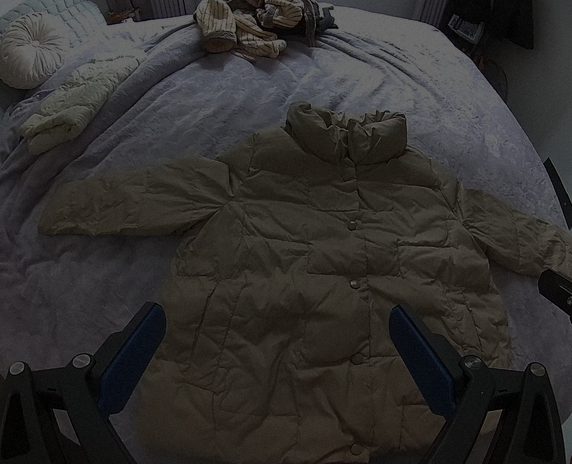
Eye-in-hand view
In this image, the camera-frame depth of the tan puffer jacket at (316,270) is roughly 35.1 cm.
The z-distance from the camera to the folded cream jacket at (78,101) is 43.8 cm.
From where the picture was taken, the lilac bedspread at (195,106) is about 56.5 cm away.
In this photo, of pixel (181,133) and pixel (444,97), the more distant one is pixel (444,97).
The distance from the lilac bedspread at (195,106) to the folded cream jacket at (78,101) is 30.6 cm.
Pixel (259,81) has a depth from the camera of 60.6 cm.
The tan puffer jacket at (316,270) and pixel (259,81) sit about 51.7 cm from each other.
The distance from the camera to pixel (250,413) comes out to 25.2 cm.
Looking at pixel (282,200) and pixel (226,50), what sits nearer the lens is pixel (282,200).
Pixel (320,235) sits 39.3 cm from the camera.
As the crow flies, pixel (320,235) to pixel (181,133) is 37.4 cm.
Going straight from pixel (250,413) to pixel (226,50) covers 90.6 cm.
